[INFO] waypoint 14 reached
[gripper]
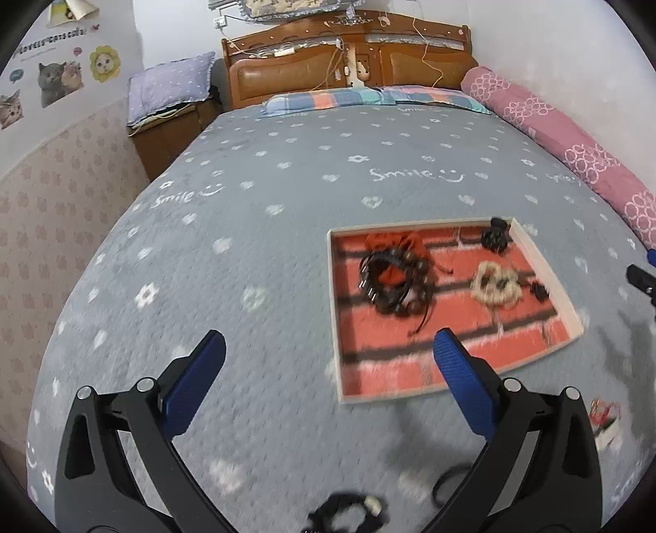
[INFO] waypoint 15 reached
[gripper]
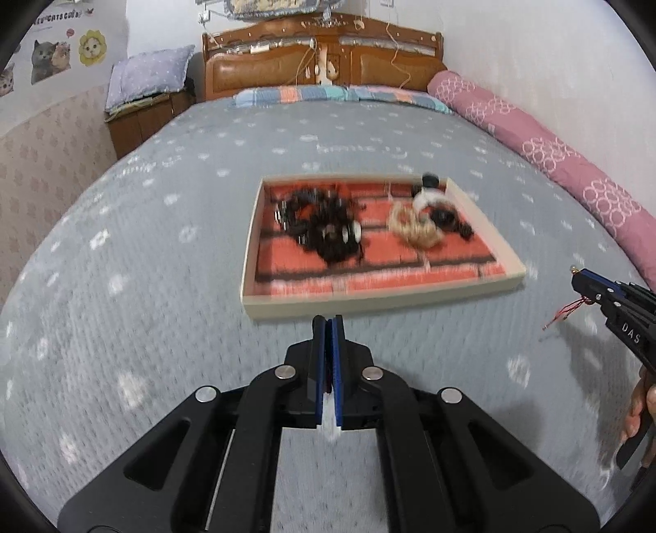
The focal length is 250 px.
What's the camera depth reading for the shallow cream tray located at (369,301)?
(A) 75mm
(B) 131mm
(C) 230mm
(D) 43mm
(C)
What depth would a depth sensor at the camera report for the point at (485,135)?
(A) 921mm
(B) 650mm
(A)
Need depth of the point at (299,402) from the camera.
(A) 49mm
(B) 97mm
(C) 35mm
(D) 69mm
(D)
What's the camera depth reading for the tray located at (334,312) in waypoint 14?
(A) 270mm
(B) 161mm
(A)
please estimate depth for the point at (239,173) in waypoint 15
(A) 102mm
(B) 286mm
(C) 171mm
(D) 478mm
(D)
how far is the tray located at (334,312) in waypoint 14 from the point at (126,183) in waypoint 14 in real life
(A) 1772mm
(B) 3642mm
(A)
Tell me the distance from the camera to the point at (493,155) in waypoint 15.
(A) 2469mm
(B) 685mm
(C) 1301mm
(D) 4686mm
(B)
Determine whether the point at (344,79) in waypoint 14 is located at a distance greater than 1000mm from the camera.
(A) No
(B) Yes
(B)
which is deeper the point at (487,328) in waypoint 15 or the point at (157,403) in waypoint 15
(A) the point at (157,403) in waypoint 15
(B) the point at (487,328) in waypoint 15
(B)
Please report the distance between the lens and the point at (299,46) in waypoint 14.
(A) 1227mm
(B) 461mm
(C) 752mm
(A)
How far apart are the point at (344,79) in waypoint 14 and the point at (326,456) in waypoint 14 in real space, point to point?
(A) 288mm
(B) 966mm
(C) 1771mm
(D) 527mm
(C)
